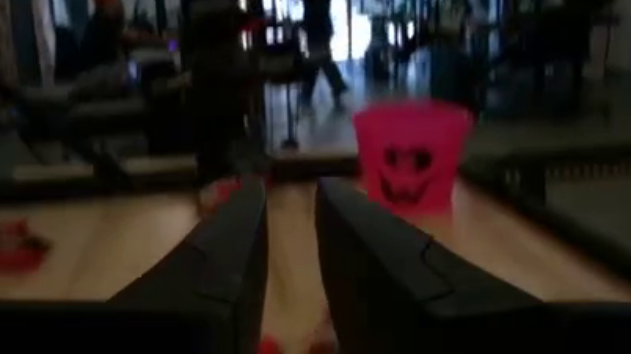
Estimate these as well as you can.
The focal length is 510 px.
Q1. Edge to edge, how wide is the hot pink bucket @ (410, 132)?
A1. approx. 12.0 centimeters

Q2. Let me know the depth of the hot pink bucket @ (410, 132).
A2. approx. 61.4 centimeters

